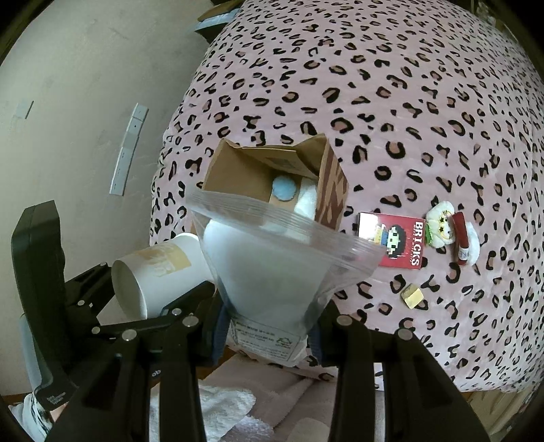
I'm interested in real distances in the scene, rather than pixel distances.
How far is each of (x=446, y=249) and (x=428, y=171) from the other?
0.441 ft

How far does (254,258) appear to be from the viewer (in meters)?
0.078

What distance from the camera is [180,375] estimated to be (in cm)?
4.9

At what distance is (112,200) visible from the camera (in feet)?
2.768

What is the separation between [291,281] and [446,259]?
1.090ft

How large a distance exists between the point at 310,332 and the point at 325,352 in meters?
0.021

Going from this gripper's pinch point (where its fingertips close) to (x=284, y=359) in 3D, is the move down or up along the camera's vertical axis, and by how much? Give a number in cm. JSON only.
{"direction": "down", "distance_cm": 4.0}

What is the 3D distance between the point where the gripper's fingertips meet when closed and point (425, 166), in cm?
33.5

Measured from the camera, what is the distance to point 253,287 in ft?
0.274

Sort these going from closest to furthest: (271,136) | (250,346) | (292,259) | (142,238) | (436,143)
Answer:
(292,259)
(250,346)
(436,143)
(271,136)
(142,238)

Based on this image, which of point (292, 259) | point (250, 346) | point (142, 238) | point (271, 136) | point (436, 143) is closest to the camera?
point (292, 259)

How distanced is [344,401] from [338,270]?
0.047 m

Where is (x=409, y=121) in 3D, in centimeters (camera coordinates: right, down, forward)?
(25.9, -19.7, 28.7)

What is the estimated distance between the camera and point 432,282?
0.846 feet

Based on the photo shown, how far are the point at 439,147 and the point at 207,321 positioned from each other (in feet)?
1.355

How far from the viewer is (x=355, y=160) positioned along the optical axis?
1.104ft

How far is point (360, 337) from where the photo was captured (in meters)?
0.064

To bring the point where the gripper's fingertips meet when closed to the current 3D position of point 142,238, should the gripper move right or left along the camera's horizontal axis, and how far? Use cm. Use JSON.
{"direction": "left", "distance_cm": 72.9}

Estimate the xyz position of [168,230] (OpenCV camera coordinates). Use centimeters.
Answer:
(-26.2, 0.6, 49.4)

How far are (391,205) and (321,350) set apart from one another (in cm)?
31.0

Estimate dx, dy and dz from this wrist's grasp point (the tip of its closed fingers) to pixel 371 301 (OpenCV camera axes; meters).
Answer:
(0.166, 0.086, 0.175)

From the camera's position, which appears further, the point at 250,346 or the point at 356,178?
the point at 356,178

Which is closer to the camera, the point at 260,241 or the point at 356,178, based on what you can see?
the point at 260,241

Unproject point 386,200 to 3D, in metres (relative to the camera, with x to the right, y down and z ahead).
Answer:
(0.194, -0.045, 0.308)

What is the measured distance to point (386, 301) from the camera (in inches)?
11.51

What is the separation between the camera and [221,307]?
8.7cm

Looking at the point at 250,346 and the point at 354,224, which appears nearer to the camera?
the point at 250,346
